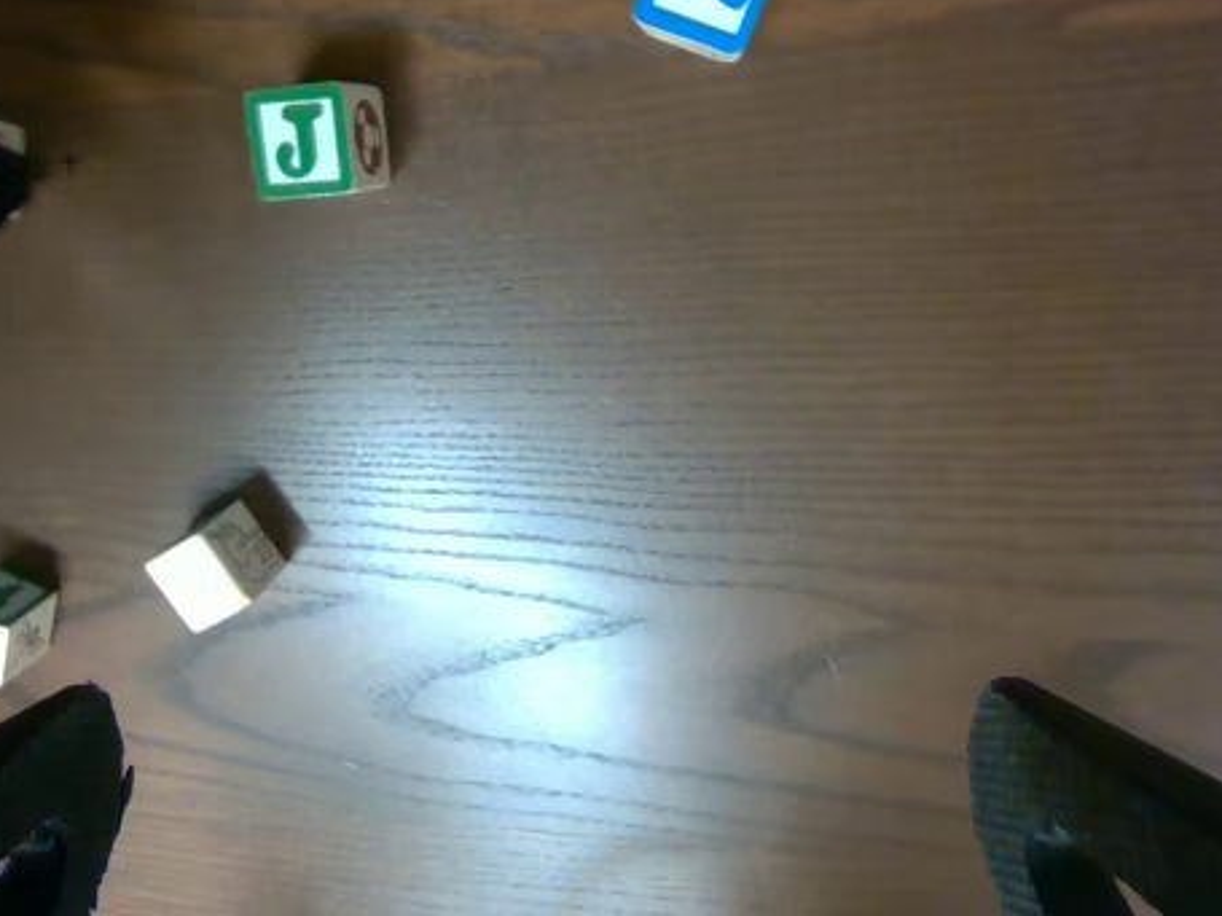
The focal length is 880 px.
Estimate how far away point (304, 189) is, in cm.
24.5
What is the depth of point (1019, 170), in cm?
23.6
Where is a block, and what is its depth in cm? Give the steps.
Pixel: (315, 122)
Endpoints: (250, 150), (386, 130)
Size in pixels = sqrt((386 - 250)^2 + (150 - 130)^2) = 137 px
Real size ≈ 3.9 cm
Distance = focal length * real size / size in pixels = 880 * 3.9 / 137 = 25.1 cm
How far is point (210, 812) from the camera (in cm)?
37.5
